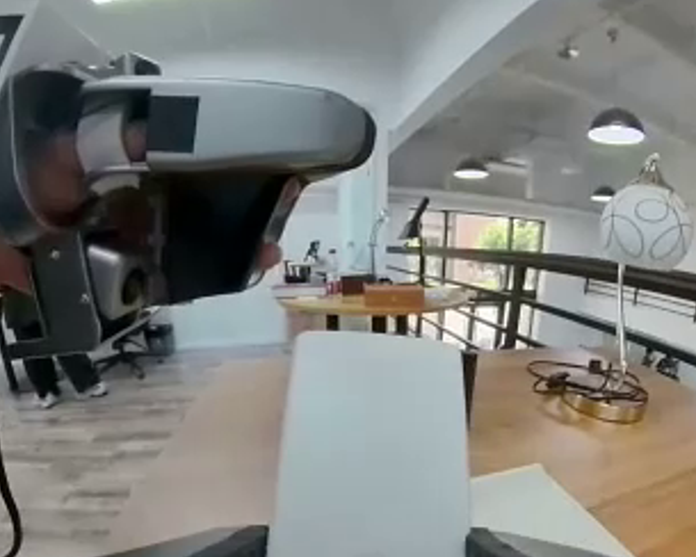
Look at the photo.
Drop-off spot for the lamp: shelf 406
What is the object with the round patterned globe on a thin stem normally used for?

Giving light

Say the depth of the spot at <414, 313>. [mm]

About 1415 mm.

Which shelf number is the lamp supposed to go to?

Shelf 406

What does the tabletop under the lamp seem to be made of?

Wood

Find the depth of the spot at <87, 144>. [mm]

About 117 mm.

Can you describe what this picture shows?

A bright indoor space seen from a gripper's camera, with a globe lamp and its coiled cord on a wooden table, a dark railing, another table further back, and part of a person's legs on the left.

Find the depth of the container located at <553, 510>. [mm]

About 192 mm.

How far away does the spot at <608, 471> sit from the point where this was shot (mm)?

About 321 mm.

